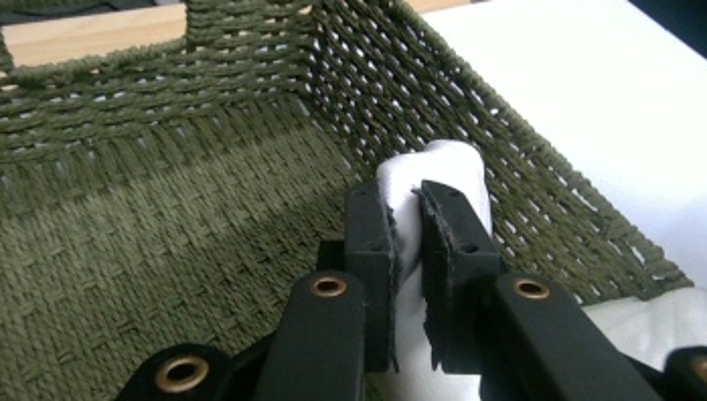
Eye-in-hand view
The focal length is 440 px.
The surface at (315,82) — depth? -> In camera coordinates, the surface at (315,82) has a depth of 30.9 centimetres.
Measure how far the surface at (590,67) and the surface at (673,217) are from each other. -> The surface at (590,67) and the surface at (673,217) are 20.4 centimetres apart.
I want the one farther from the camera, the surface at (590,67) or the surface at (114,152). -> Between the surface at (590,67) and the surface at (114,152), the one lying at greater depth is the surface at (590,67).
